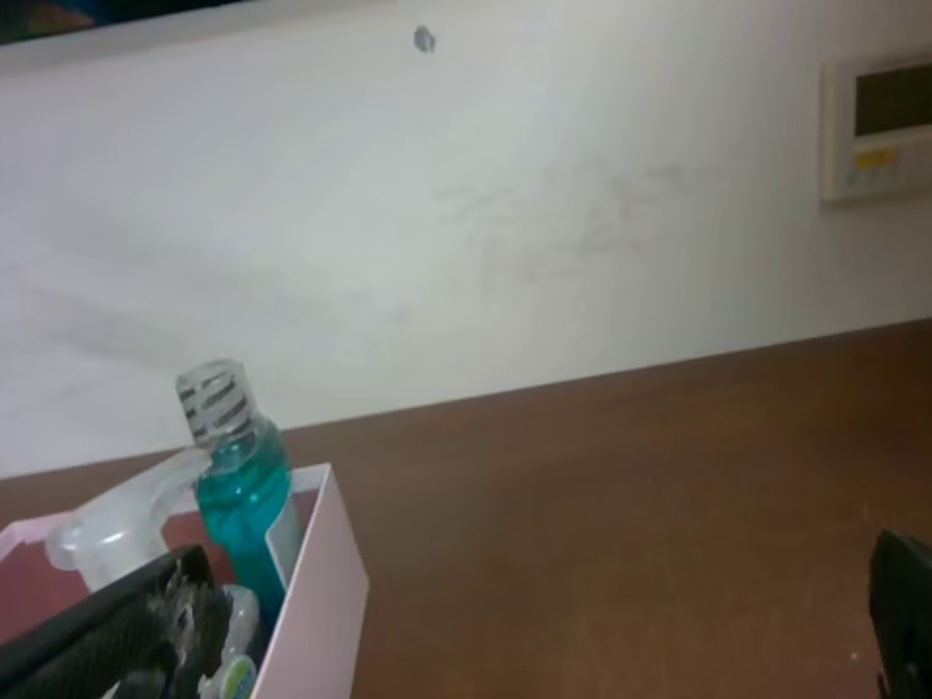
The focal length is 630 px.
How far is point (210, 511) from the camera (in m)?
0.298
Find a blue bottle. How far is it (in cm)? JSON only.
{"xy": [243, 496], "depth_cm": 29.8}
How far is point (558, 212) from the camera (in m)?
0.593
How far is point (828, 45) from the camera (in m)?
0.552
